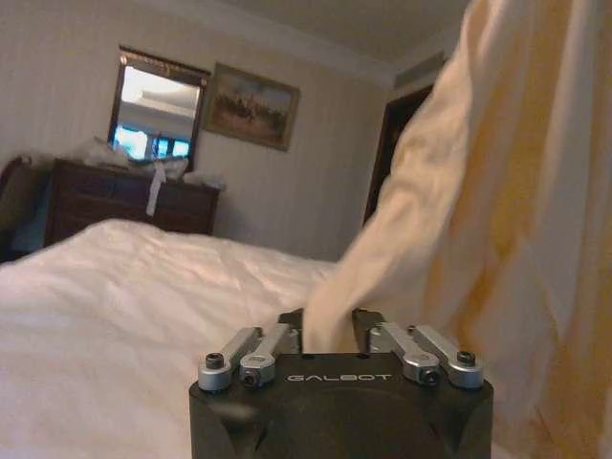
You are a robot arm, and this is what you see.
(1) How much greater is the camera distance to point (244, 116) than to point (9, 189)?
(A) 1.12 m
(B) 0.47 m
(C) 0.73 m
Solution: A
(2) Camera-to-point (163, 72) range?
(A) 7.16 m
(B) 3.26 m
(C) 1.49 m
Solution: B
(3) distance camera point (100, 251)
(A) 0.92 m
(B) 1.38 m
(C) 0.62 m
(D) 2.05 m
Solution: A
